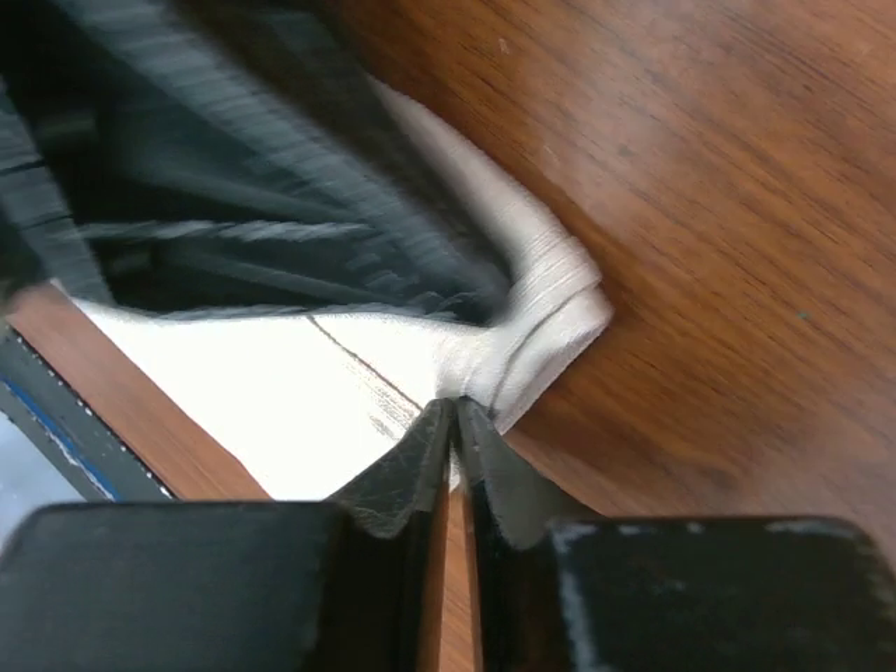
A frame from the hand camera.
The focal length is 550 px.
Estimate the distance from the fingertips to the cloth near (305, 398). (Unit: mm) About 57 mm.
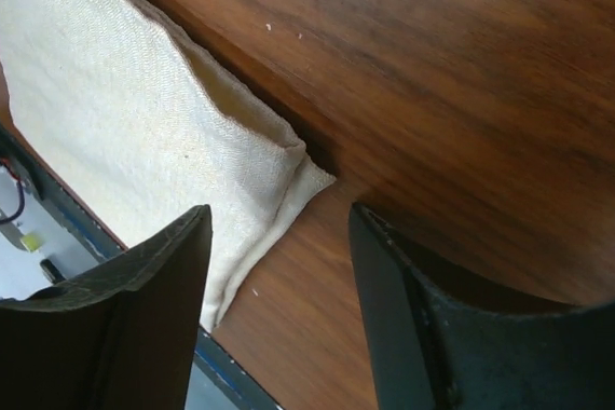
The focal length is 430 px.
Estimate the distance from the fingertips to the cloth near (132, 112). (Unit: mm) About 112 mm.
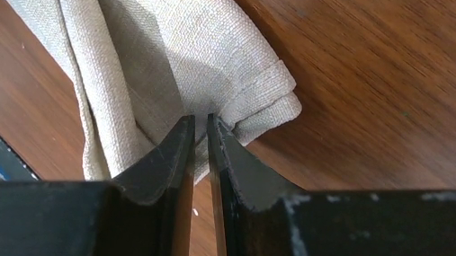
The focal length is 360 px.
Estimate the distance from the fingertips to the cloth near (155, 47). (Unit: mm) About 37 mm.
